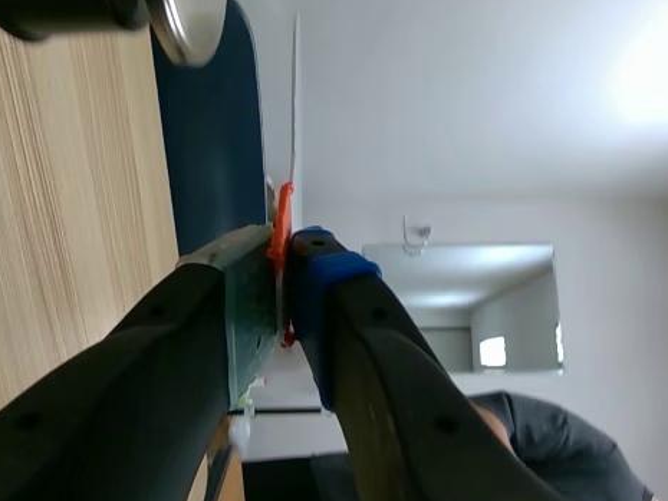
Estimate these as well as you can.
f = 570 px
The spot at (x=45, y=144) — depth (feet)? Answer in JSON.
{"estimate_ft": 1.1}

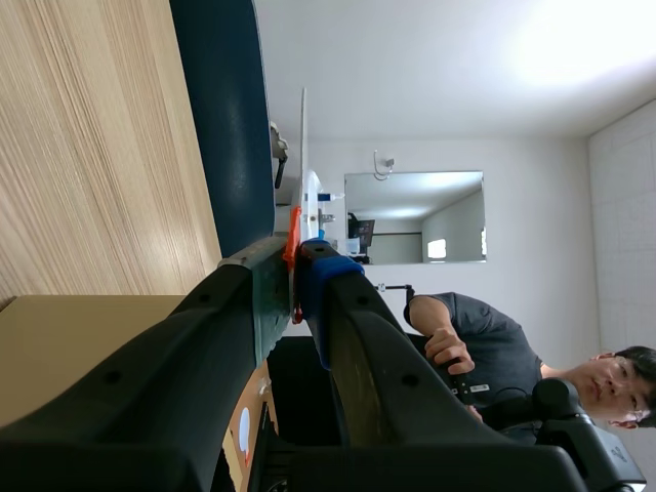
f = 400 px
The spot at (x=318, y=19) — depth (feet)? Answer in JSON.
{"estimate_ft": 4.9}

